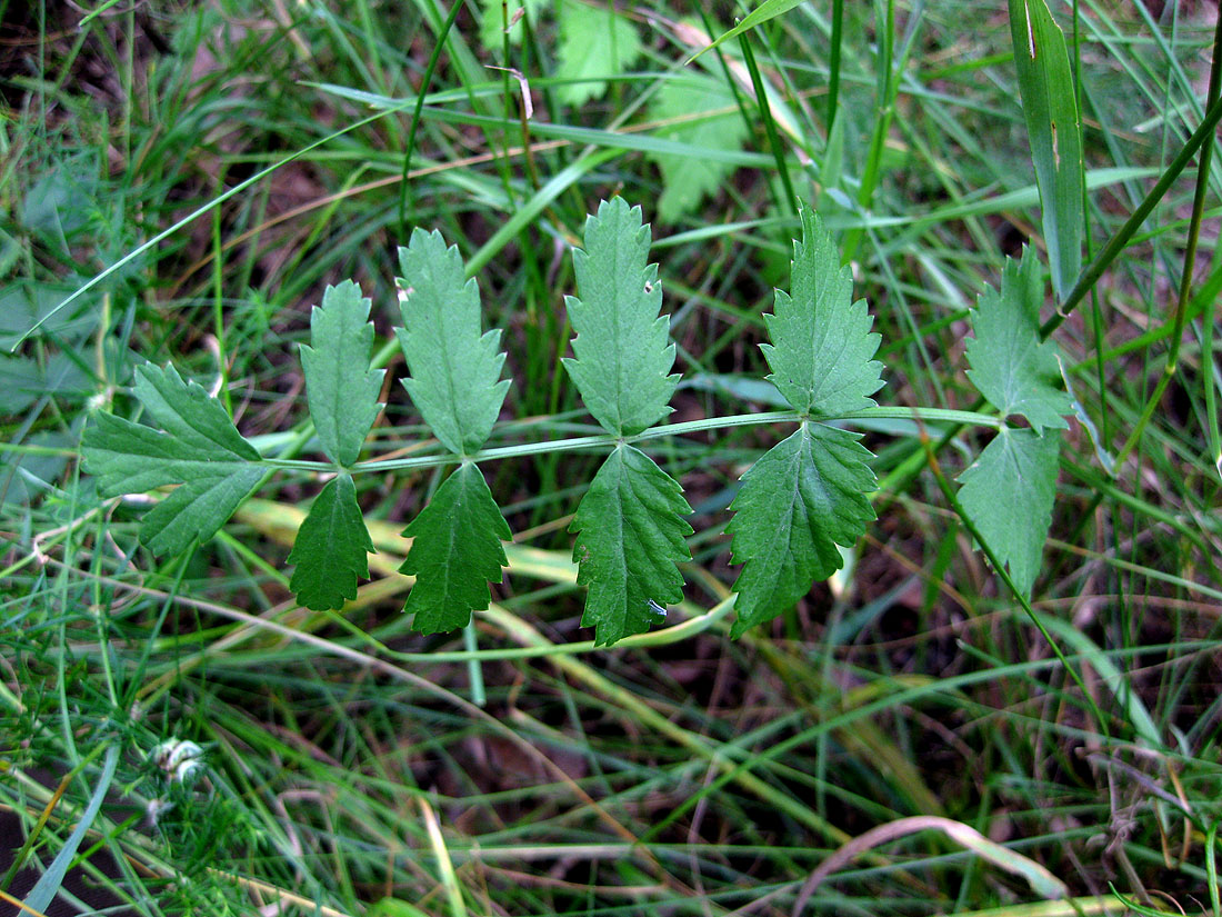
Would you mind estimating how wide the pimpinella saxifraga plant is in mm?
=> 53 millimetres.
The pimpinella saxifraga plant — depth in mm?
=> 115 millimetres.
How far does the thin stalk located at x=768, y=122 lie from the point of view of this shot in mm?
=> 139 millimetres.
